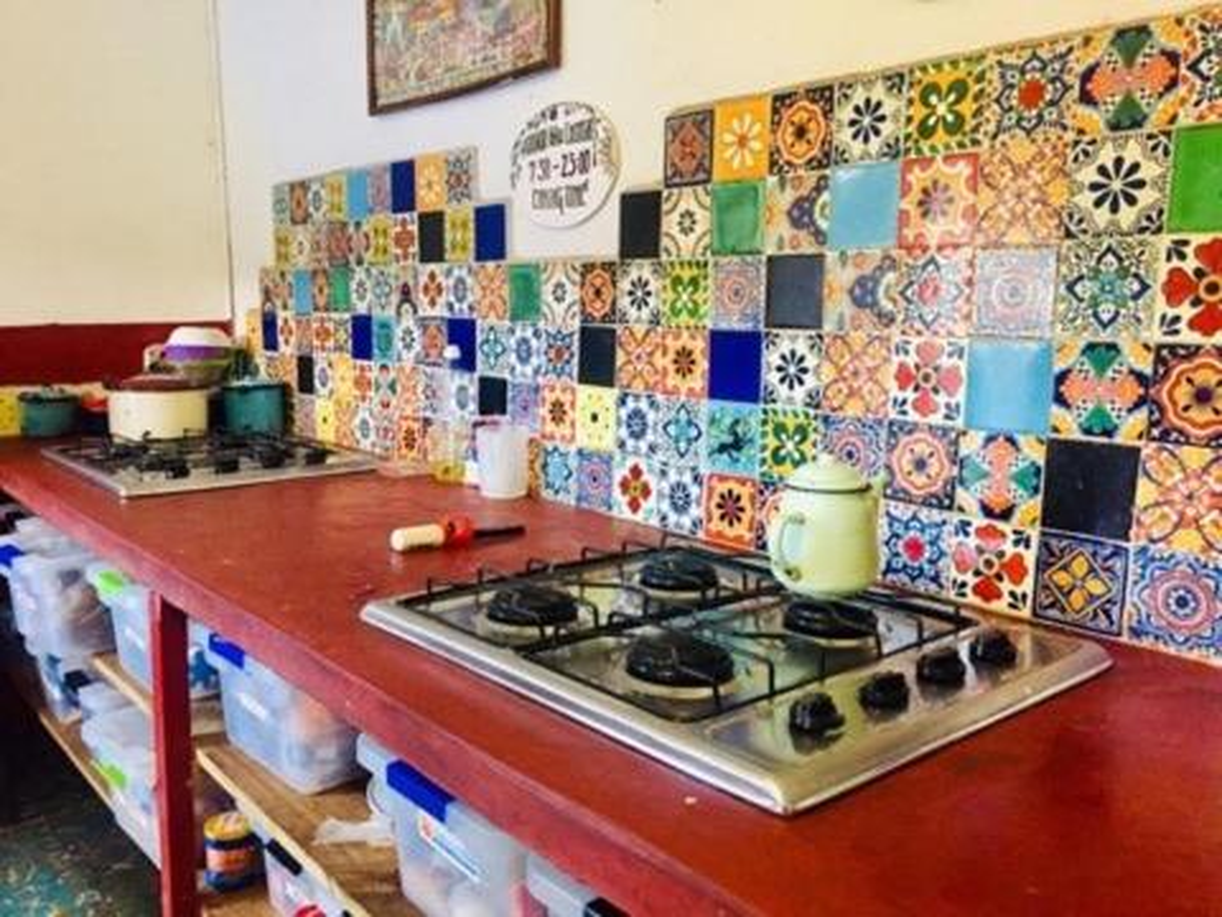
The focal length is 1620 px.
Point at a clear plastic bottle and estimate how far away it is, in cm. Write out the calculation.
Pixel: (449, 431)
Opposite edges: (446, 482), (451, 345)
Size in the image = sqrt((451 - 446)^2 + (482 - 345)^2) = 137 px
Physical size ≈ 26.2 cm
Depth = focal length * physical size / size in the image = 1620 * 26.2 / 137 = 309.8 cm
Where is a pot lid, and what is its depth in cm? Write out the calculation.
Pixel: (156, 383)
Opposite edges: (113, 385), (204, 385)
Size in the image = 204 - 113 = 91 px
Physical size ≈ 19.4 cm
Depth = focal length * physical size / size in the image = 1620 * 19.4 / 91 = 345.4 cm
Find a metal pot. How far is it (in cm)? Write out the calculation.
Pixel: (159, 408)
Opposite edges: (110, 408), (207, 408)
Size in the image = 207 - 110 = 97 px
Physical size ≈ 20.3 cm
Depth = focal length * physical size / size in the image = 1620 * 20.3 / 97 = 339.0 cm
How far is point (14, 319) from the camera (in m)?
3.595
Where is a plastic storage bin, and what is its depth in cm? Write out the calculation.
Pixel: (281, 724)
Opposite edges: (210, 653), (342, 783)
Size in the image = sqrt((342 - 210)^2 + (783 - 653)^2) = 185 px
Physical size ≈ 28.0 cm
Depth = focal length * physical size / size in the image = 1620 * 28.0 / 185 = 245.2 cm
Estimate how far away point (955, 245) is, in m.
2.208
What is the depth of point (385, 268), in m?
3.208
